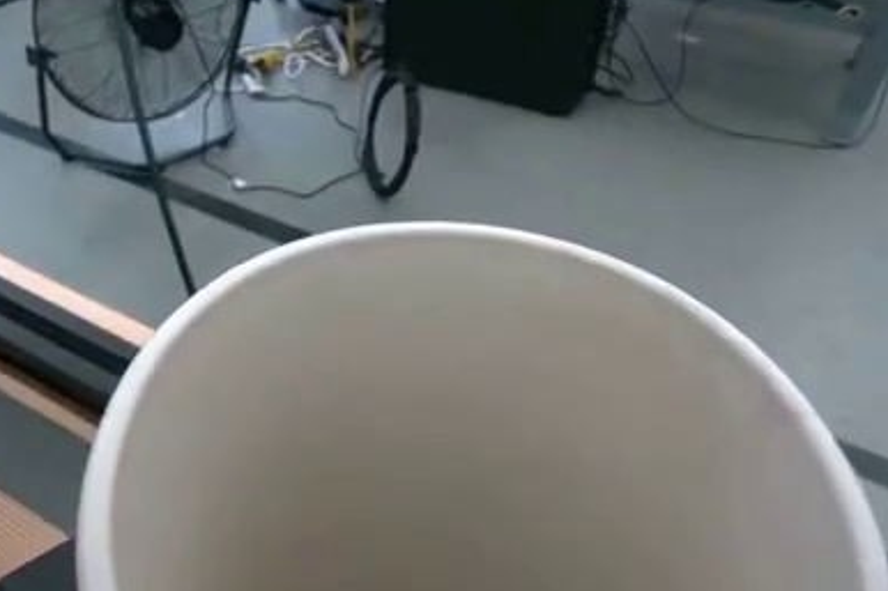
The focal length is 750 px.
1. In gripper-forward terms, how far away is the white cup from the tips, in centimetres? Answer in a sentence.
The fingertips would come level with the white cup after a forward move of 2 centimetres.
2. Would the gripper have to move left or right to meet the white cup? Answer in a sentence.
To line up with the white cup, the gripper must shift right.
